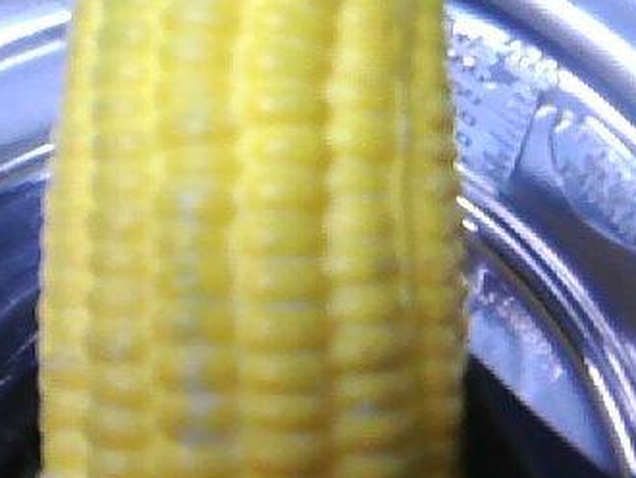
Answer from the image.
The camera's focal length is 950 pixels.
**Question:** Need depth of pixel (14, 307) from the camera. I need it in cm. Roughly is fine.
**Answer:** Approximately 19 cm

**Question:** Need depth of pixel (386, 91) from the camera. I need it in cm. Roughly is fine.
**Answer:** Approximately 9 cm

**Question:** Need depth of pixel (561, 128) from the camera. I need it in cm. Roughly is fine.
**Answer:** Approximately 16 cm

